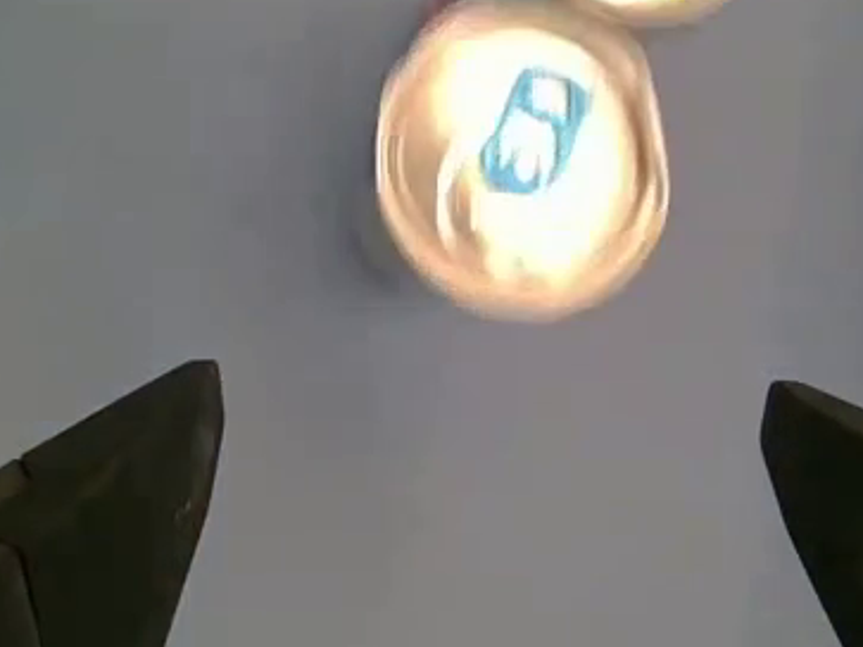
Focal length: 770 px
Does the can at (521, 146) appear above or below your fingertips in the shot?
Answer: The can at (521, 146) appears above the fingertips in the shot.
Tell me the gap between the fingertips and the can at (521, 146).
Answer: Looks like 1.8 in.
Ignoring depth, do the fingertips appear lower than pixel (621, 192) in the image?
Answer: Yes.
